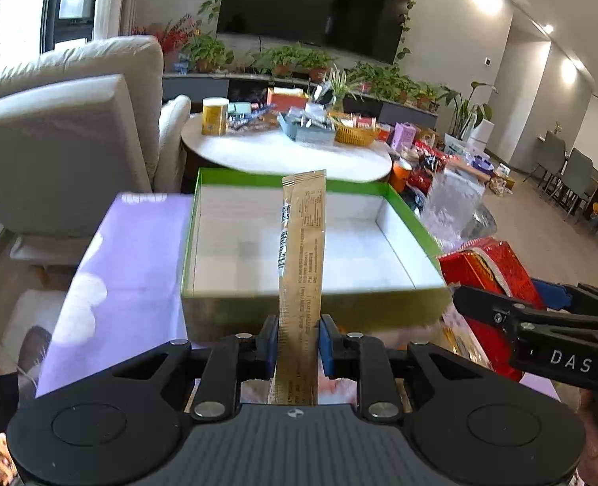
**Quick one: depth of the point at x=384, y=107? In centimeters, please. No need to be exact. Reply in plain English.**
The distance between the lens and the point at x=384, y=107 is 235 cm.

**Which is the more distant of the long tan stick packet at x=302, y=262 and the open green-rimmed box at x=411, y=222? Reply in plain English.**
Depth comparison of the long tan stick packet at x=302, y=262 and the open green-rimmed box at x=411, y=222: the farther is the open green-rimmed box.

**Work out how far the long tan stick packet at x=302, y=262 is from the point at x=514, y=234. In centimeters, please. No need to be exact. Reply in plain English.**
The distance of the long tan stick packet at x=302, y=262 from the point at x=514, y=234 is about 243 cm.

**Let me know the depth of the point at x=126, y=108. In centimeters, please. No need to be exact. Reply in plain English.**
The camera's distance to the point at x=126, y=108 comes out to 41 cm.

